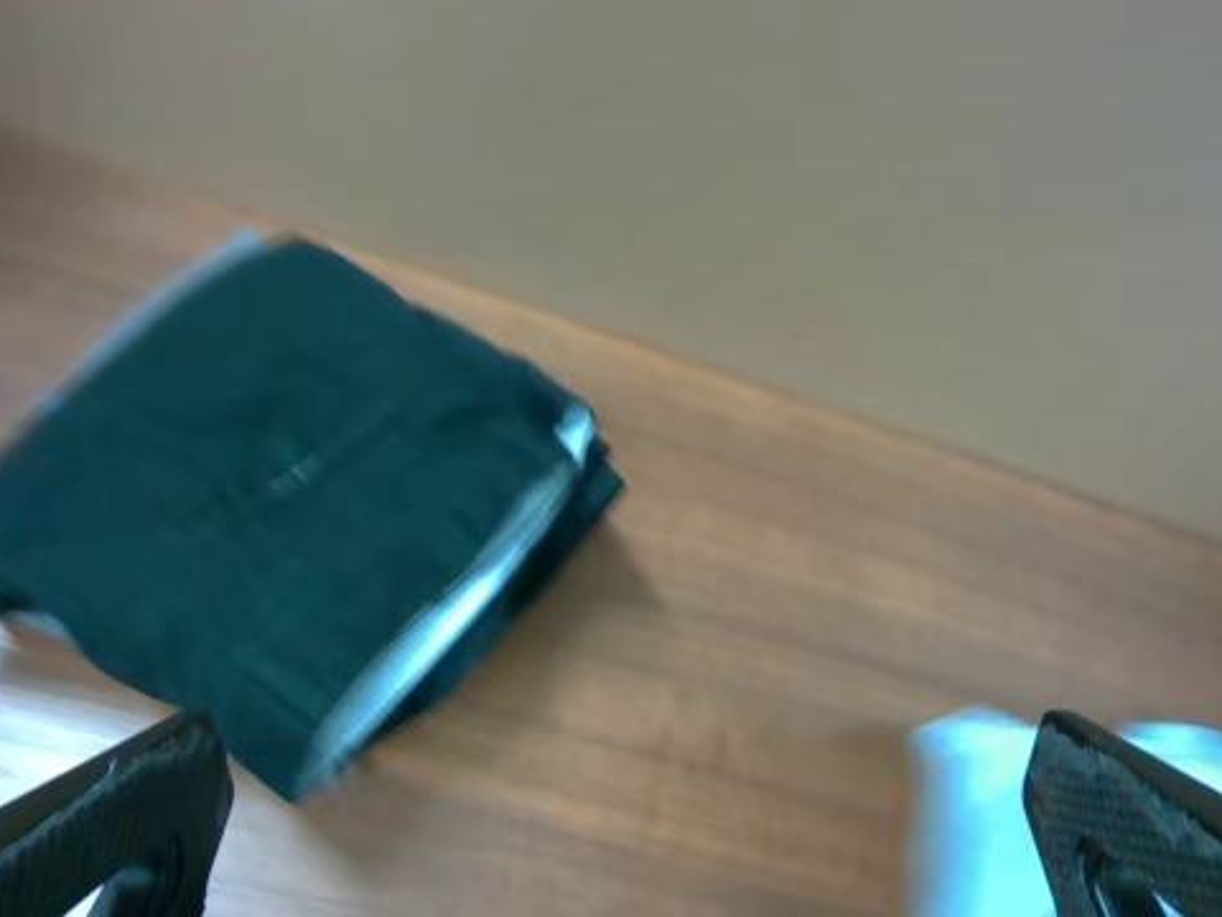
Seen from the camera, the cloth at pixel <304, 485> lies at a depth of 15.6 inches.
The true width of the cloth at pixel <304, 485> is 9.6 inches.
